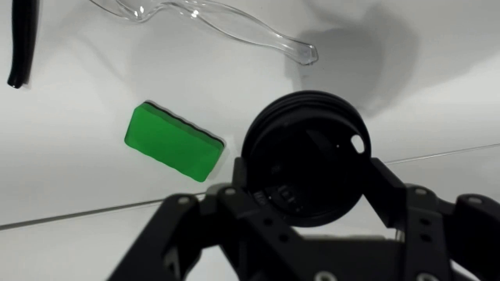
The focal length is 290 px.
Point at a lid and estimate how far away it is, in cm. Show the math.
Pixel: (308, 160)
Edge pixels: (259, 114), (359, 198)
Apparent span = sqrt((359 - 259)**2 + (198 - 114)**2) = 131 px
Actual span ~ 7.7 cm
Depth = focal length * actual span / apparent span = 290 * 7.7 / 131 = 17.0 cm
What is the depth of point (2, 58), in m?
0.32
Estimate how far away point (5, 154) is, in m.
0.39
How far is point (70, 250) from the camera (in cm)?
47.1
